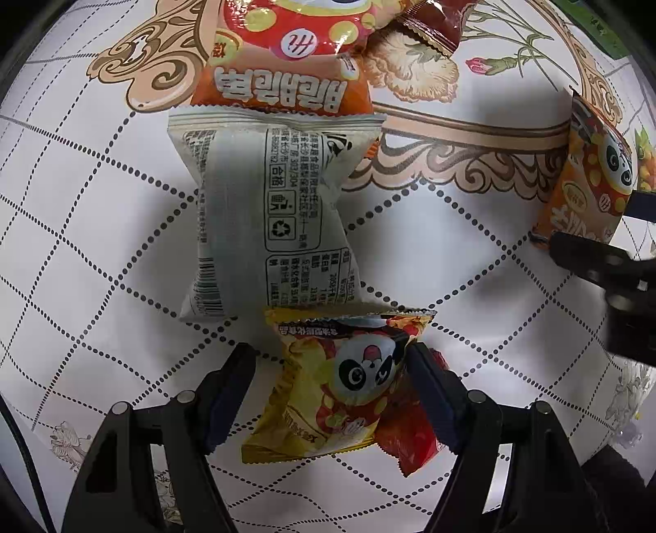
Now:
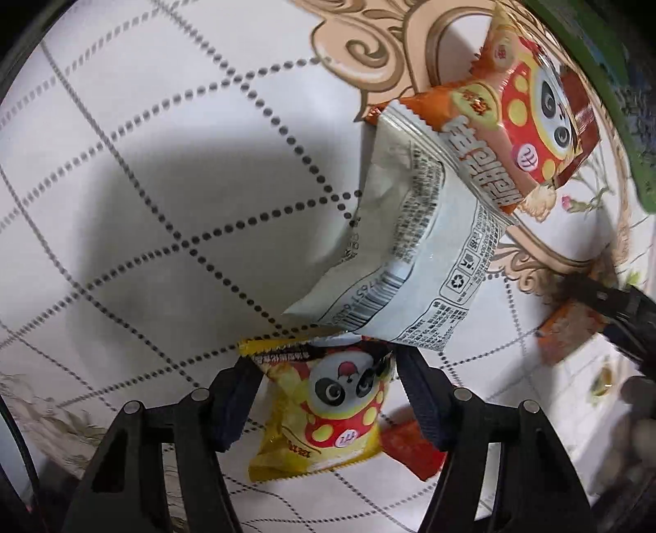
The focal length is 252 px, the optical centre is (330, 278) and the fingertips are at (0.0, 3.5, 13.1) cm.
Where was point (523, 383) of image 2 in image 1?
[551, 308]
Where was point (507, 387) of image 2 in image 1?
[530, 318]
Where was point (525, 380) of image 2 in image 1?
[553, 304]
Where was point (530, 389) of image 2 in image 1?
[565, 313]
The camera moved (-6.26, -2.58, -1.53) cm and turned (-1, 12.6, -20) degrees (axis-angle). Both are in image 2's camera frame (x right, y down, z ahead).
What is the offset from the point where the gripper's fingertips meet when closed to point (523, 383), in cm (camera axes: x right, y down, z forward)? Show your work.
In image 1: (551, 308)
Lens distortion: too large to triangulate
Estimated depth ≈ 13.8 cm
Right of the camera ≈ 14.9 cm
Down from the camera ≈ 8.1 cm
Offset = (right, down, depth) - fingertips = (14.9, 8.1, 13.8) - (0.0, 3.5, 13.1) = (14.9, 4.6, 0.7) cm
Would the fingertips close on that exact spot? no
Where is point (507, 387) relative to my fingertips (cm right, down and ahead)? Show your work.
In image 1: (530, 318)
Lens distortion: too large to triangulate
Estimated depth ≈ 13.6 cm
Right of the camera ≈ 12.9 cm
Down from the camera ≈ 7.9 cm
Offset = (right, down, depth) - fingertips = (12.9, 7.9, 13.6) - (0.0, 3.5, 13.1) = (12.9, 4.4, 0.5) cm
Would the fingertips close on that exact spot? no
